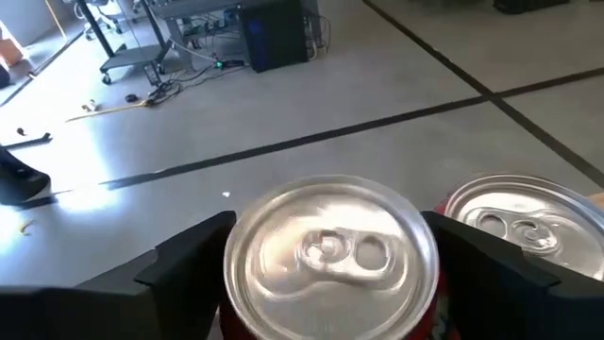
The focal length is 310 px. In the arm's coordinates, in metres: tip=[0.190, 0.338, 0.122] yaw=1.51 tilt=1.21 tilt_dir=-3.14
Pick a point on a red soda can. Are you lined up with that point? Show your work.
Red soda can: pixel (329, 255)
Going straight down, the gripper lands at: (332, 226)
Error right in the image ~ -0.001 m
Error up in the image ~ -0.023 m
Image right, in the arm's axes = (cos(yaw), sin(yaw)) = (cos(1.51), sin(1.51)) = (0.061, 0.998)
Image up, in the arm's axes = (-sin(yaw), cos(yaw)) = (-0.998, 0.061)
Move = error right * image right + error up * image up = -0.001 * (0.061, 0.998) + (-0.023) * (-0.998, 0.061) = (0.023, -0.002) m
Target = tip + move = (0.190, 0.338) + (0.023, -0.002) = (0.213, 0.336) m
Distance to move = sqrt(0.023**2 + (-0.002)**2) = 0.023 m
Lined up (within 0.02 m)? 0.023 >= 0.02, so no
